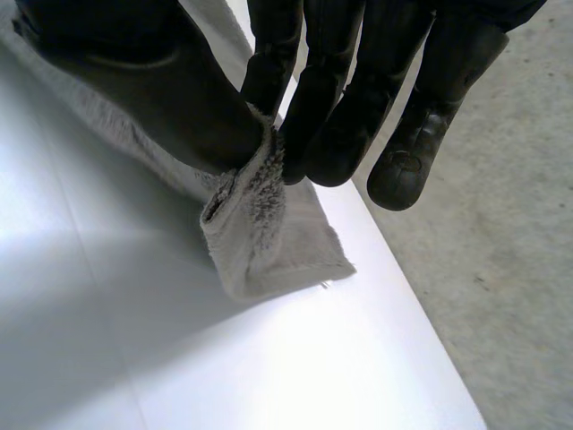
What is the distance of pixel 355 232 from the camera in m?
0.588

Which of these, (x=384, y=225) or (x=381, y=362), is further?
(x=384, y=225)

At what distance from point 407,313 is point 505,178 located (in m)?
0.265

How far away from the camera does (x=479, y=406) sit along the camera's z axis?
0.589 m

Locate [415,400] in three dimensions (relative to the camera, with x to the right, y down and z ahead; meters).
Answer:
(0.178, 0.254, 0.470)

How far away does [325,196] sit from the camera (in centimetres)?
57.4

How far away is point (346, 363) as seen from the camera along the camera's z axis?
40.8cm

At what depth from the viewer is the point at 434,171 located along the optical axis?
1.995 ft

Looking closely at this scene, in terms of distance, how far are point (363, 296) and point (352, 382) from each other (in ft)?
0.460

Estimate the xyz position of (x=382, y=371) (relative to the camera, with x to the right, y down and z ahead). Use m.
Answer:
(0.127, 0.204, 0.449)

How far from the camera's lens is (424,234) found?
0.623 meters

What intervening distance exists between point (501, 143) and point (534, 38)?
15.9 cm

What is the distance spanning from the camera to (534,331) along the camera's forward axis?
542mm

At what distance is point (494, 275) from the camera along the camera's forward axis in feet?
1.862

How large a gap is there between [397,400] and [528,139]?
429 mm

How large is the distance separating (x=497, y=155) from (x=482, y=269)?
0.186m

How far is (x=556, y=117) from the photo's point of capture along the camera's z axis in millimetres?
515

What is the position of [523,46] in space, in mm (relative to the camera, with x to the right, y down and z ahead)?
(365, -252, 531)

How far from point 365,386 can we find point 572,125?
1.544 ft
